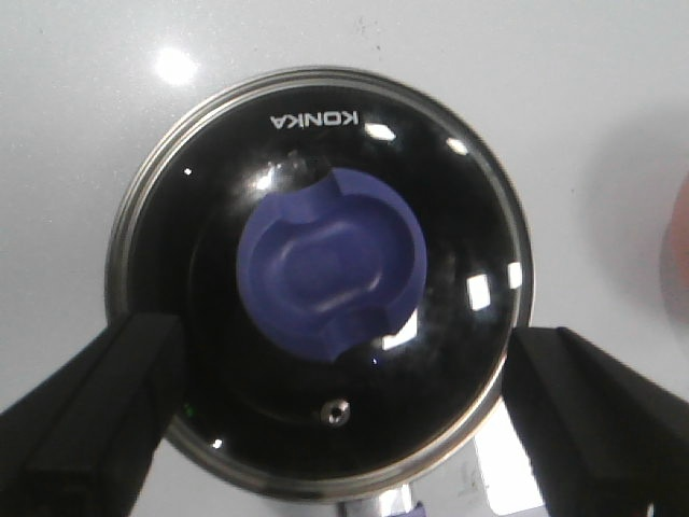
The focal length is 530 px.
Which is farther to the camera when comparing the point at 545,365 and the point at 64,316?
the point at 64,316

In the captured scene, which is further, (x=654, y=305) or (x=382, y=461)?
(x=654, y=305)

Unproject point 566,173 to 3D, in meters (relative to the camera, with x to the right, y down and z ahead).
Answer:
(0.131, -0.036, 0.316)

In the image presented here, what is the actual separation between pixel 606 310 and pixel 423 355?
0.514 feet

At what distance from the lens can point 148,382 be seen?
0.086 metres

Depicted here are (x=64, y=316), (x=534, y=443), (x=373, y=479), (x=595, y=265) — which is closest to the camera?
(x=534, y=443)

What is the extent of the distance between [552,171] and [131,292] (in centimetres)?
24.0

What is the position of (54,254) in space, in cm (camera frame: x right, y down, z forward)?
(-16.0, 1.1, 29.3)

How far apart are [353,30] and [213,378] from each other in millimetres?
217

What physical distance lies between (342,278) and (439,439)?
85 mm

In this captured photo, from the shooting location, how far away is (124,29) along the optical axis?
31.1 cm

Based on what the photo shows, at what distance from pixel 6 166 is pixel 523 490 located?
13.26 inches

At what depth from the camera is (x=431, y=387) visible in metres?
0.207

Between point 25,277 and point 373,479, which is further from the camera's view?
point 25,277

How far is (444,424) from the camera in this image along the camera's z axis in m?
0.208

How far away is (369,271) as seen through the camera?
0.556 ft

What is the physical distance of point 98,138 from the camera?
30.2 cm

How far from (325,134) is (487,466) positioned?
203mm

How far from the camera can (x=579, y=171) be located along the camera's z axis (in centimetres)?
31.6

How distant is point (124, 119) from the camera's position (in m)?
0.304

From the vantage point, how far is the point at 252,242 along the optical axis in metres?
0.164

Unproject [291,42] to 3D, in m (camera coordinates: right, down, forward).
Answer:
(-0.032, -0.114, 0.314)

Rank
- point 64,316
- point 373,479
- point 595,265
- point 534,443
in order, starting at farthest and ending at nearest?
1. point 595,265
2. point 64,316
3. point 373,479
4. point 534,443
